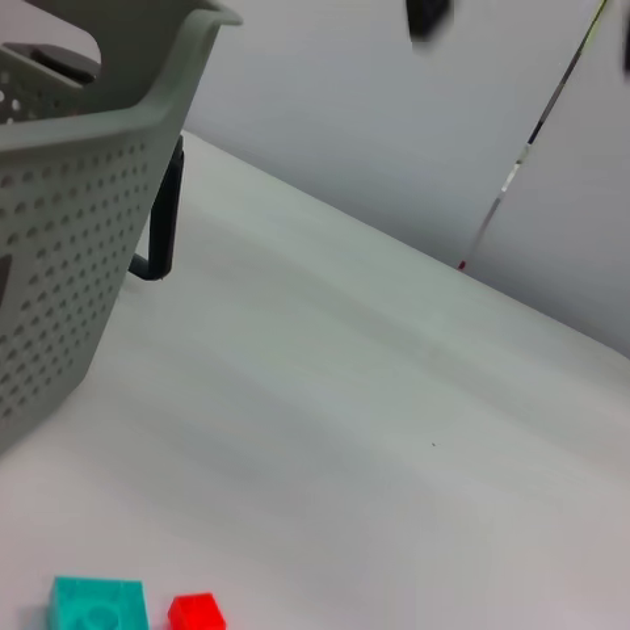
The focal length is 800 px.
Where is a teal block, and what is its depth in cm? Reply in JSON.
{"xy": [83, 604], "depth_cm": 26.8}
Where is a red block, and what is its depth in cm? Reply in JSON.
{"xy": [190, 610], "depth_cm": 28.2}
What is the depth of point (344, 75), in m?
0.867
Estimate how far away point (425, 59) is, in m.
0.839
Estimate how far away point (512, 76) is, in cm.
82.3
